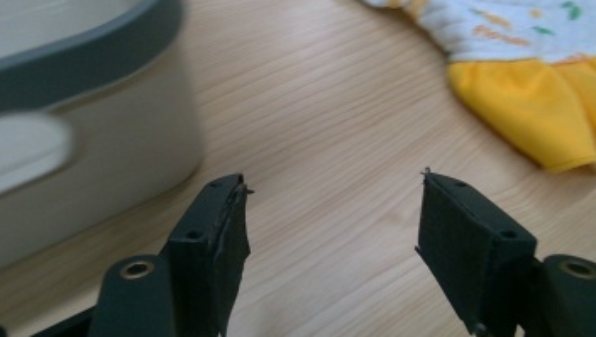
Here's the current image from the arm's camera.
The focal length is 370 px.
Question: Along the camera's viewing axis, how much farther is the skirt hem at pixel <547, 105> than pixel <236, 317>?
Answer: 4.4cm

Question: Which one is farther, camera-wise: pixel <422, 43> or pixel <39, 253>?
Answer: Pixel <422, 43>

Question: What depth would a depth sensor at the camera report for pixel <293, 104>?
Answer: 21.0cm

Question: Where along the depth axis is pixel <156, 78>, counting from the camera?
Answer: 12.6cm

Question: Can you tell how far pixel <395, 49> is from the camera?
Answer: 23.7cm

